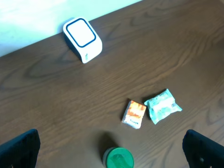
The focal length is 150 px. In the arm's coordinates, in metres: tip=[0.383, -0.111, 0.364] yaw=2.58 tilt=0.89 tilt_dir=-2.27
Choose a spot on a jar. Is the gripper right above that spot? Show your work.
Jar: at (119, 159)
Where the gripper would land: (88, 148)
Offset right in the image ≈ 0.072 m
Offset up in the image ≈ -0.024 m
Image right, in the arm's axes = (cos(yaw), sin(yaw)) = (cos(2.58), sin(2.58)) = (-0.846, 0.533)
Image up, in the arm's axes = (-sin(yaw), cos(yaw)) = (-0.533, -0.846)
Move = offset right * image right + offset up * image up = 0.072 * (-0.846, 0.533) + (-0.024) * (-0.533, -0.846) = (-0.048, 0.059) m
Target = tip + move = (0.383, -0.111) + (-0.048, 0.059) = (0.335, -0.052) m
Length of the move = sqrt((-0.048)^2 + 0.059^2) = 0.076 m
Lined up (within 0.02 m)? 0.076 >= 0.02, so no
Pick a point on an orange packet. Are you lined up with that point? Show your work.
Orange packet: at (134, 114)
Where the gripper would land: (88, 148)
Offset right in the image ≈ 0.133 m
Offset up in the image ≈ 0.095 m
Image right, in the arm's axes = (cos(yaw), sin(yaw)) = (cos(2.58), sin(2.58)) = (-0.846, 0.533)
Image up, in the arm's axes = (-sin(yaw), cos(yaw)) = (-0.533, -0.846)
Move = offset right * image right + offset up * image up = 0.133 * (-0.846, 0.533) + 0.095 * (-0.533, -0.846) = (-0.163, -0.009) m
Target = tip + move = (0.383, -0.111) + (-0.163, -0.009) = (0.220, -0.120) m
Length of the move = sqrt((-0.163)^2 + (-0.009)^2) = 0.163 m
Lined up (within 0.02 m)? 0.163 >= 0.02, so no
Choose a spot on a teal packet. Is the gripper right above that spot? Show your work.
Teal packet: at (162, 105)
Where the gripper would land: (88, 148)
Offset right in the image ≈ 0.231 m
Offset up in the image ≈ 0.128 m
Image right, in the arm's axes = (cos(yaw), sin(yaw)) = (cos(2.58), sin(2.58)) = (-0.846, 0.533)
Image up, in the arm's axes = (-sin(yaw), cos(yaw)) = (-0.533, -0.846)
Move = offset right * image right + offset up * image up = 0.231 * (-0.846, 0.533) + 0.128 * (-0.533, -0.846) = (-0.264, 0.015) m
Target = tip + move = (0.383, -0.111) + (-0.264, 0.015) = (0.119, -0.096) m
Length of the move = sqrt((-0.264)^2 + 0.015^2) = 0.264 m
Lined up (within 0.02 m)? 0.264 >= 0.02, so no
